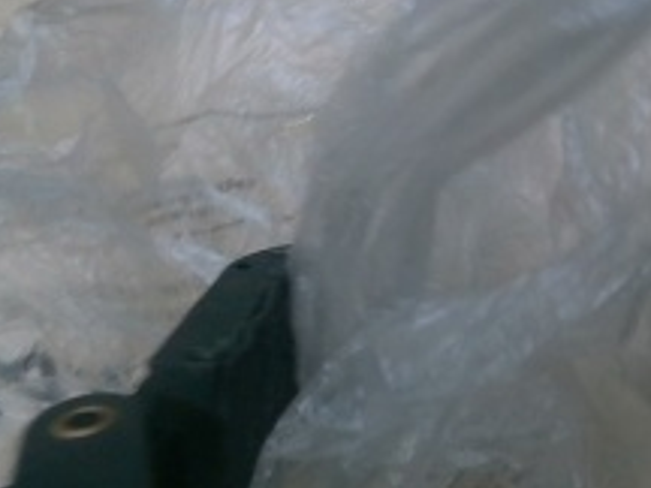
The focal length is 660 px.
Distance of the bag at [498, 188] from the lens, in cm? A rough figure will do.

Depth: 14 cm.

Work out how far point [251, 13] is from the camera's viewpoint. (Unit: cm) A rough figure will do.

It's roughly 18 cm from the lens.

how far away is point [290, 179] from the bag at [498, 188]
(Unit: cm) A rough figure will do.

About 5 cm.

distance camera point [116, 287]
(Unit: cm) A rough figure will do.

It's 14 cm away.

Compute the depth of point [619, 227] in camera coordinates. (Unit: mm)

Estimated at 132 mm.

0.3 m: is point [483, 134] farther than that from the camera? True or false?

False

